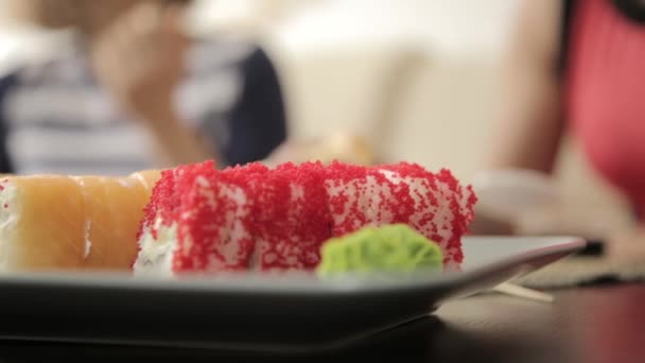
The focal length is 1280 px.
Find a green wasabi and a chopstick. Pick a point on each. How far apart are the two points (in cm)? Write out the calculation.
Green wasabi: at (380, 252), depth: about 38.9 cm
Chopstick: at (523, 292), depth: about 54.6 cm
Gap across the image: about 7.3 cm
Depth gap = 54.6 - 38.9 = 15.7 cm
Straight-line distance = sqrt(gap across the image^2 + depth gap^2) = sqrt(7.3^2 + 15.7^2) = 17.3 cm
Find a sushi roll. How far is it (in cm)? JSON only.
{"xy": [290, 213], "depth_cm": 42.8}
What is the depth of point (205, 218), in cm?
41.1
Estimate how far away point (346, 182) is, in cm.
43.9
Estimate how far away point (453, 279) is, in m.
0.359
